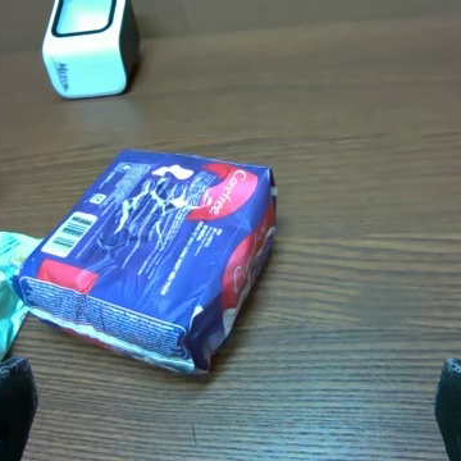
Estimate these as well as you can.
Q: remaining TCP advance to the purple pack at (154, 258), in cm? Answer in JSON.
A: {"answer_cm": 12.3}
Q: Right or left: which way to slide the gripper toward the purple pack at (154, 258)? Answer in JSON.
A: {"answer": "left"}
